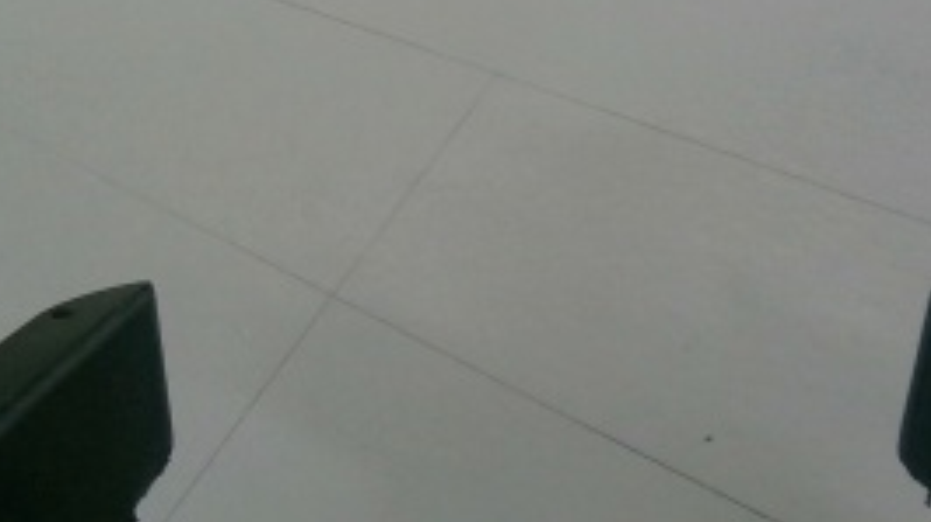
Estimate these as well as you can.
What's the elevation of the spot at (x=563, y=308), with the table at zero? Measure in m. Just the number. 0.000
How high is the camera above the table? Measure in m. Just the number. 0.185
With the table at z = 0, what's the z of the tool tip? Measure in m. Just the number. 0.084
